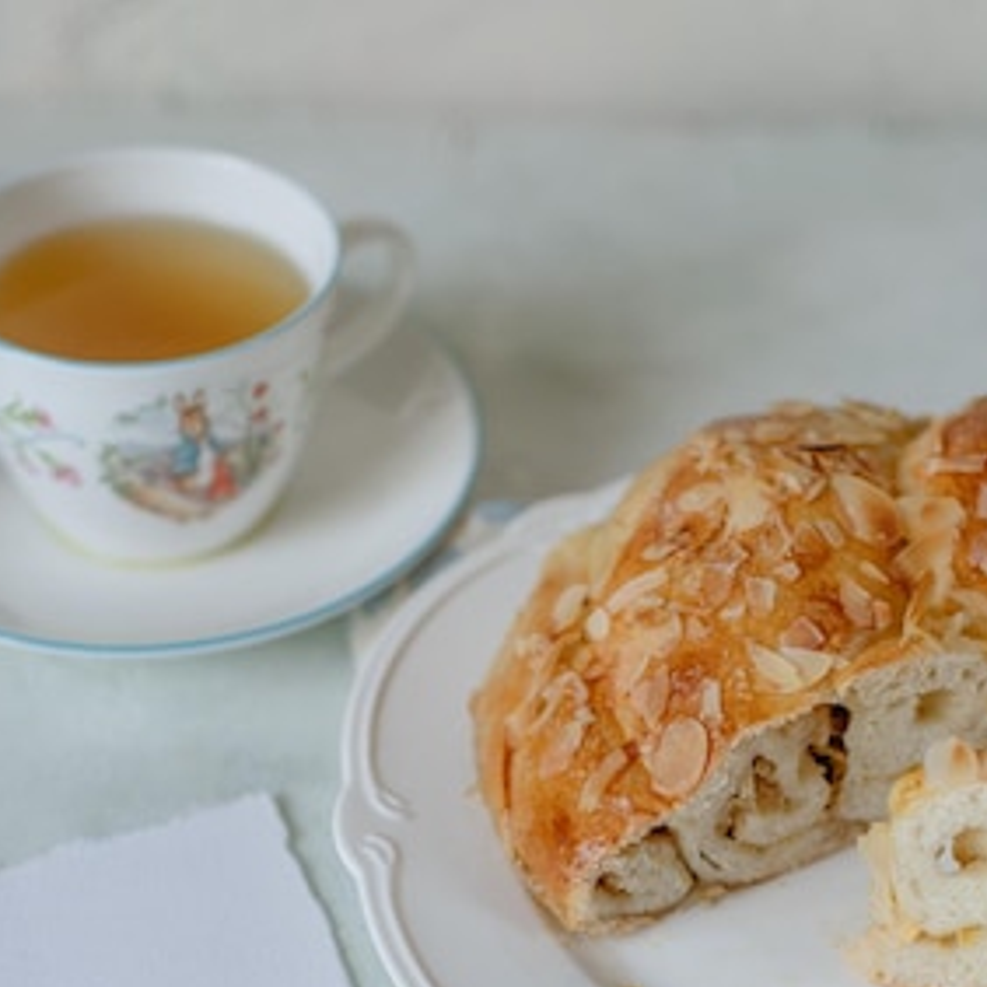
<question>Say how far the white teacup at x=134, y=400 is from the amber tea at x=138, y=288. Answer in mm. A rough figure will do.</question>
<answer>49</answer>
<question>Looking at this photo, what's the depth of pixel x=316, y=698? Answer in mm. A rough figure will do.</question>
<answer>688</answer>
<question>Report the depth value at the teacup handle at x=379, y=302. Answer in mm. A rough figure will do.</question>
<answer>734</answer>
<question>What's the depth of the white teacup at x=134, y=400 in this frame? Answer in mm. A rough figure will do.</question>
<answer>669</answer>
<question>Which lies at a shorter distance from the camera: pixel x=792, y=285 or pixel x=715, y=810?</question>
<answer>pixel x=715, y=810</answer>
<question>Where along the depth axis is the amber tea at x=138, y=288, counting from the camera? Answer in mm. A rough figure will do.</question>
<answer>708</answer>
